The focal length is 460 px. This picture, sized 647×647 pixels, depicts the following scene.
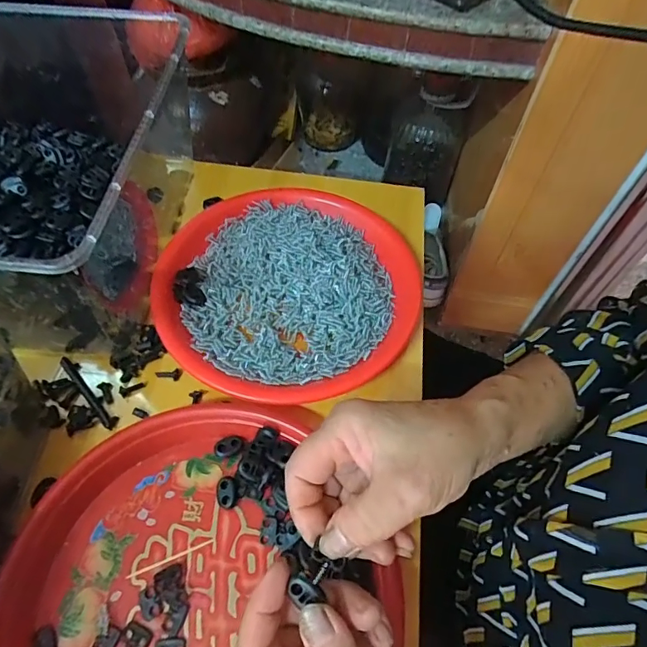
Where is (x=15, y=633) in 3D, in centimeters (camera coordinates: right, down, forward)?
(-18.3, 18.4, 27.5)

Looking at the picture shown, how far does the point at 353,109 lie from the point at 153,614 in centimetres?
109.8

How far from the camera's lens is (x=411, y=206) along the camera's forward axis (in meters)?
0.51

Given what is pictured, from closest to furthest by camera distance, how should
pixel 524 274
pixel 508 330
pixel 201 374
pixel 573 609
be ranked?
pixel 573 609, pixel 201 374, pixel 524 274, pixel 508 330

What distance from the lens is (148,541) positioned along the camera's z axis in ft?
1.02

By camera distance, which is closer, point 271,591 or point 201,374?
point 271,591

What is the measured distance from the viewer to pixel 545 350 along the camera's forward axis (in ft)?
1.02

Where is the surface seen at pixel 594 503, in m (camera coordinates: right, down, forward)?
(0.132, 0.087, 0.225)

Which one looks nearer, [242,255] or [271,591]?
[271,591]

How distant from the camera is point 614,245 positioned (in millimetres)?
812

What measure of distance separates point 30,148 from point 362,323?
1.174 feet

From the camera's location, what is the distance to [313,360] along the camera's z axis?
381 mm

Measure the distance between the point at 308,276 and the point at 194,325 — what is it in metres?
0.11

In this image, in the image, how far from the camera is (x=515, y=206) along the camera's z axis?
29.78 inches

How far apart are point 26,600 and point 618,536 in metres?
0.34

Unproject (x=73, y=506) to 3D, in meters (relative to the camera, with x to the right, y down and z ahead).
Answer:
(-0.170, 0.124, 0.315)

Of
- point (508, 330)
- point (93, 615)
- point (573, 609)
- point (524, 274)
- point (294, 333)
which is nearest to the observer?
point (573, 609)

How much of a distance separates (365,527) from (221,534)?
145mm

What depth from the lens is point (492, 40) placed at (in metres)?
0.56

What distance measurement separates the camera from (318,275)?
0.41 meters

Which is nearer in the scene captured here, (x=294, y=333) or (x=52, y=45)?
(x=294, y=333)

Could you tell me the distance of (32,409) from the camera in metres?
0.34

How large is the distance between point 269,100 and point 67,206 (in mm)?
851
